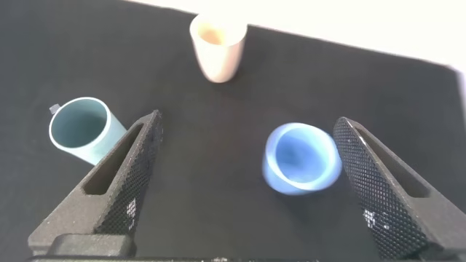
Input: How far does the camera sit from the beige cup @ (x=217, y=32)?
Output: The beige cup @ (x=217, y=32) has a depth from the camera of 38.4 cm.
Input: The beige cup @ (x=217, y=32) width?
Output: A grasp on the beige cup @ (x=217, y=32) requires a jaw opening of about 7.5 cm.
